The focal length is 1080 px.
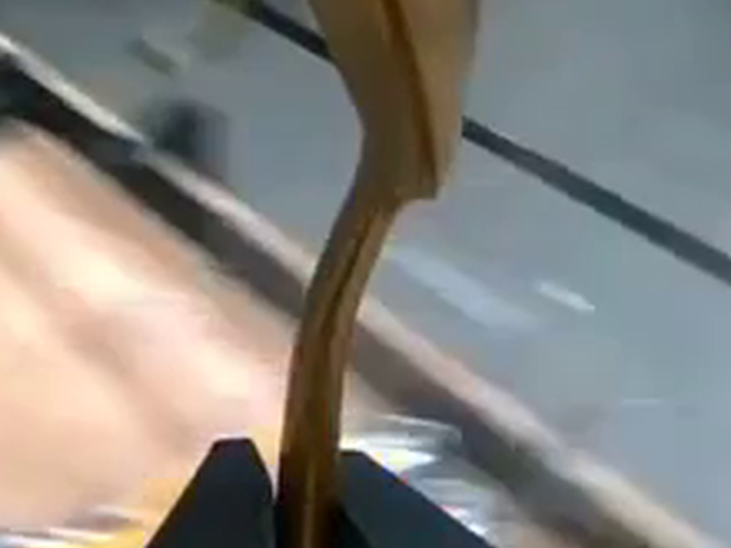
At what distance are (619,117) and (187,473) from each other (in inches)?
80.55

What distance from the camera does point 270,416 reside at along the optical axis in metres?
0.503

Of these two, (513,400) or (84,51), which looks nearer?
(513,400)

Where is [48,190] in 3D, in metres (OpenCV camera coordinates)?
(-0.192, -0.050, 0.630)

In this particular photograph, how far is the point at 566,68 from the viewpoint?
2.535 metres

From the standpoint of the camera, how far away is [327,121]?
2.284 meters

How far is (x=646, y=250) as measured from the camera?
6.628 feet

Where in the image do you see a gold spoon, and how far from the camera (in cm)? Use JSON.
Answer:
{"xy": [400, 74], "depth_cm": 7.8}

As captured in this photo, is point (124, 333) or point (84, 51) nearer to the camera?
point (124, 333)

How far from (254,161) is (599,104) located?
2.576 ft

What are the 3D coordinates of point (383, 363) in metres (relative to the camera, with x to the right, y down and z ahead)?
(0.007, 0.042, 0.509)

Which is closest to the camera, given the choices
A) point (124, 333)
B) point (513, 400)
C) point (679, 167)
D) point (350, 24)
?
point (350, 24)

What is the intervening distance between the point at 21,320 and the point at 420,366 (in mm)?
208

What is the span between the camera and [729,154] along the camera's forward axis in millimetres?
2301

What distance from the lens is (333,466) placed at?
95mm

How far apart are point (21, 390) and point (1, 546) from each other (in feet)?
0.329

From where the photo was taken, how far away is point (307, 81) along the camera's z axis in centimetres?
241.5

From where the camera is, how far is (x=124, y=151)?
0.638 m
